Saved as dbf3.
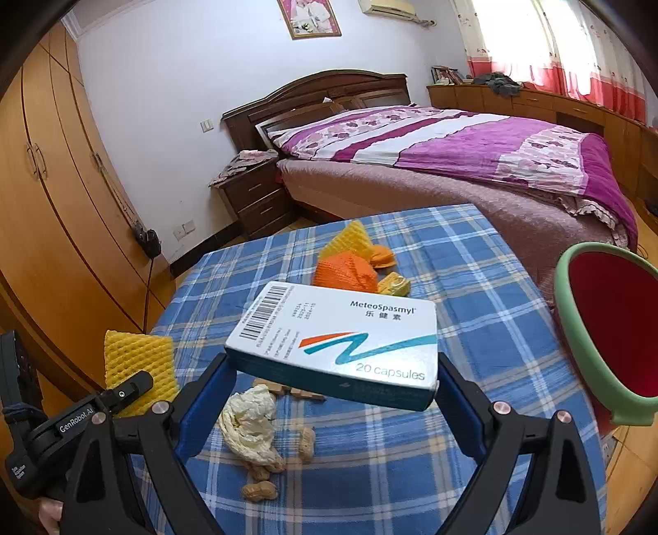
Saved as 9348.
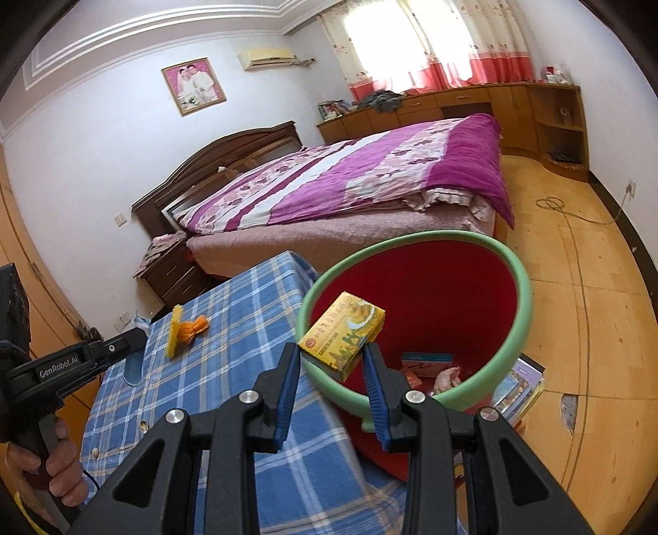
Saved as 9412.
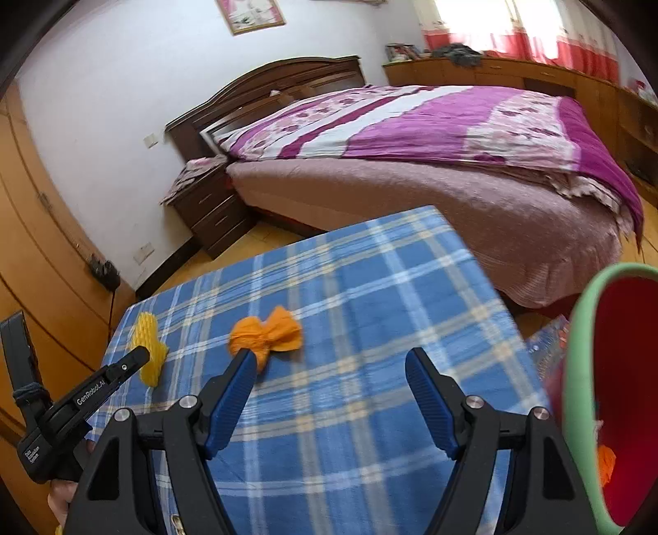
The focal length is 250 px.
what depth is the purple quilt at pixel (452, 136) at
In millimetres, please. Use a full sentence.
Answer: The distance between the lens and the purple quilt at pixel (452, 136) is 509 mm.
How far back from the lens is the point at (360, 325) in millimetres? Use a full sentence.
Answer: The depth of the point at (360, 325) is 207 mm.
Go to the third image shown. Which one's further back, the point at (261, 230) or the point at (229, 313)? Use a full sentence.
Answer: Between the point at (261, 230) and the point at (229, 313), the greater distance from the camera belongs to the point at (261, 230).
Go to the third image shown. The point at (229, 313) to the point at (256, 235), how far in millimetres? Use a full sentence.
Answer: distance from the point at (229, 313) to the point at (256, 235) is roughly 1426 mm
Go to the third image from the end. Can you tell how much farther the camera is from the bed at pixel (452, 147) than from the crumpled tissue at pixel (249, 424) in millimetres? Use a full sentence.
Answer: Along the viewing axis, the bed at pixel (452, 147) lies beyond the crumpled tissue at pixel (249, 424) by 580 mm.
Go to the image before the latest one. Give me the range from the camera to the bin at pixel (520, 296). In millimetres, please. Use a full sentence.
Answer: The range from the camera to the bin at pixel (520, 296) is 168 mm.
